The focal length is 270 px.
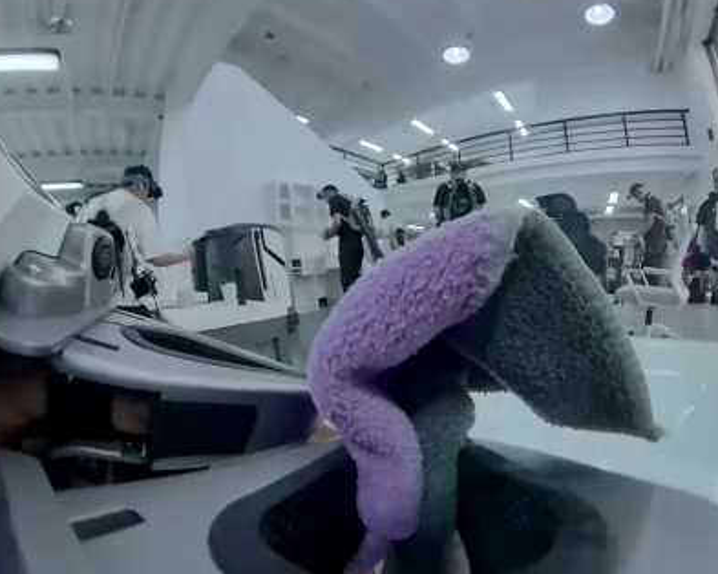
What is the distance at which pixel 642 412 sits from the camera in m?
0.049

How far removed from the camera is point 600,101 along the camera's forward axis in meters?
3.257

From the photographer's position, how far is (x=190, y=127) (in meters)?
2.711

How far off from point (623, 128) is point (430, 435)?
6115mm

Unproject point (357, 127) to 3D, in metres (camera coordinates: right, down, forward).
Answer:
(-0.143, -3.654, 5.914)

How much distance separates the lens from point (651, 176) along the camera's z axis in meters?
2.925

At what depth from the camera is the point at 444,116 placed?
5.272m

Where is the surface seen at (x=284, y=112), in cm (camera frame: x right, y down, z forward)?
(-121.4, -263.6, 388.2)

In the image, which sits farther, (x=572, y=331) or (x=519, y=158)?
(x=519, y=158)

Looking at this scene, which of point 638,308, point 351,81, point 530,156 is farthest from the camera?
point 351,81

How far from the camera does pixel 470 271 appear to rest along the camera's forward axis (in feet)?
0.202

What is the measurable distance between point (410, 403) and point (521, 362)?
40 mm

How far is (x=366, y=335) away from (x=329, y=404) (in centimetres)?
2.5

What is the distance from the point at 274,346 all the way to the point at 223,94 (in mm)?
3573

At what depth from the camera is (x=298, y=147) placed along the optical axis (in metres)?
4.131

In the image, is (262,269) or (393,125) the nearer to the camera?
(262,269)

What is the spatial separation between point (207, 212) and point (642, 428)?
3552mm

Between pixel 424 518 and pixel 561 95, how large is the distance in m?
6.363

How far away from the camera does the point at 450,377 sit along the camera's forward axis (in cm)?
8.9

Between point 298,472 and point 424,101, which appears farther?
point 424,101

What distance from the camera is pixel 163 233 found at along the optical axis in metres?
2.546

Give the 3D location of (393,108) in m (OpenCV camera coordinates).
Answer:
(0.631, -3.931, 5.492)

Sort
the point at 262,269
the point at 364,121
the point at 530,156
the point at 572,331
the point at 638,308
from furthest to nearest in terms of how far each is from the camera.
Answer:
the point at 364,121, the point at 530,156, the point at 262,269, the point at 638,308, the point at 572,331
